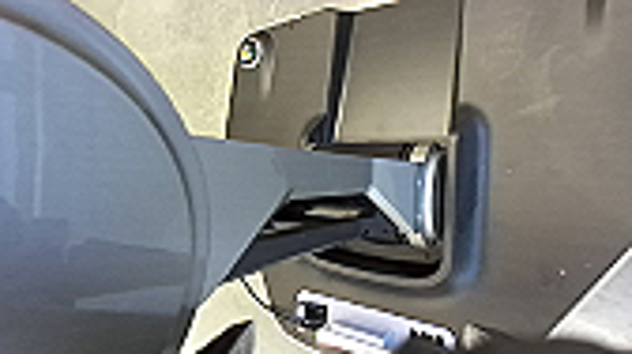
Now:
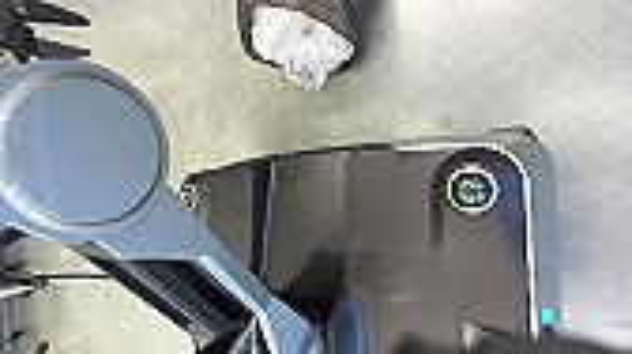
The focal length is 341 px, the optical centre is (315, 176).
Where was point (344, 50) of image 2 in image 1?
out of view
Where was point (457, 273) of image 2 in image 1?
[620, 64]
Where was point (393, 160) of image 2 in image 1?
out of view
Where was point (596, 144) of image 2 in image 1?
out of view
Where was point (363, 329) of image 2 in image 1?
[485, 144]
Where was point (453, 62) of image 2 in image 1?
out of view
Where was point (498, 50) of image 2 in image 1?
out of view
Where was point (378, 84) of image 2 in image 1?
out of view
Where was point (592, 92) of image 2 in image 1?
out of view
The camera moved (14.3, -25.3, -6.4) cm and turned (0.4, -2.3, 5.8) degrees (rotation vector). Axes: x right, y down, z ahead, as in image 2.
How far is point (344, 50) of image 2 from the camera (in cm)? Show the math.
Match in image 1: out of view, so can't triangulate
Depth by eye ≈ 69.3 cm
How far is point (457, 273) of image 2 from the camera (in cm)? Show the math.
Match in image 1: (620, 64)
Lens distortion: small
Corrected for the turn = (620, 64) rotated by (-0.4, 2.3, -5.8) degrees = (631, 31)
Shift in y = 31 - 273 = -242 px
Pixels from centre = 31 - 176 = -145 px
Depth = (focal length * move down - pixels from centre * move ahead) / shift = (341 * (-25.3) - (-145) * (-6.4)) / (-242) = (-8627.3 - 928) / (-242) = -9555.3 / (-242) = 39.5 cm
